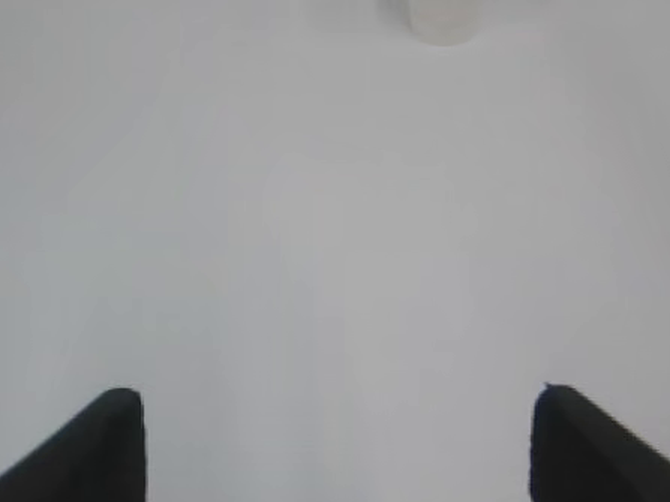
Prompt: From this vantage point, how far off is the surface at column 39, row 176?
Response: Roughly 498 mm

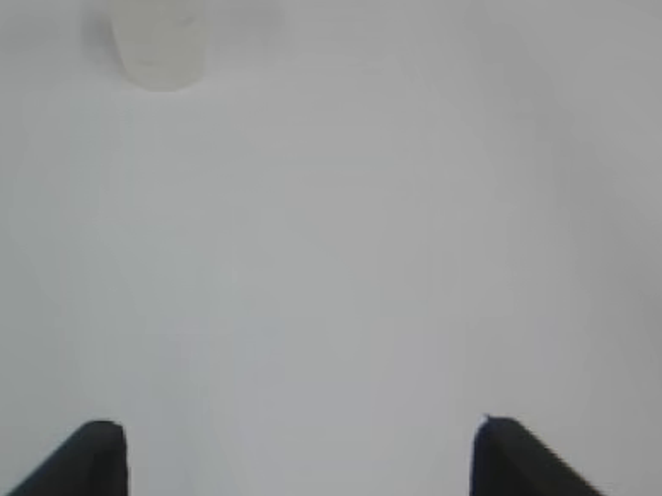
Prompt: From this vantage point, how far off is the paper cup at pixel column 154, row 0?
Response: Roughly 471 mm

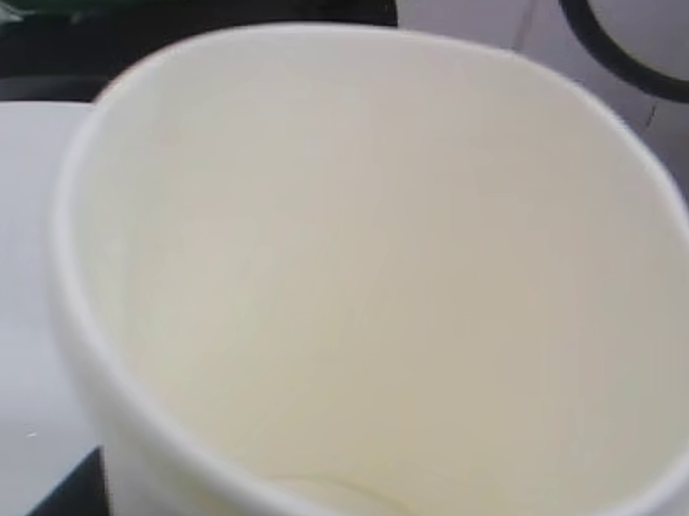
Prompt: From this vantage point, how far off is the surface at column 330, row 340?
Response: Roughly 129 mm

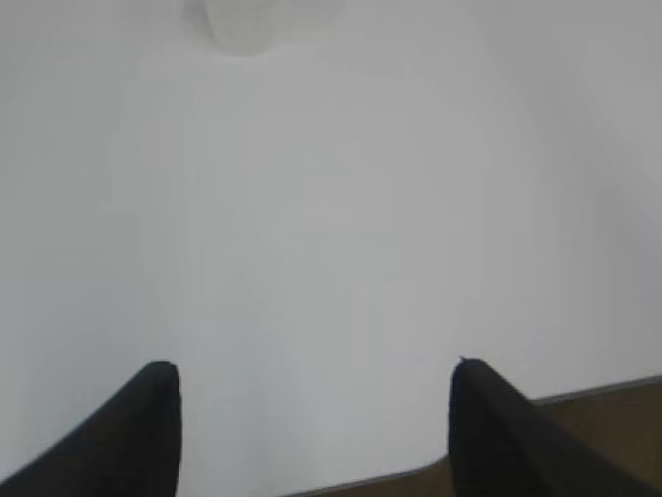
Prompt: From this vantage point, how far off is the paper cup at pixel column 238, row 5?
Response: Roughly 468 mm

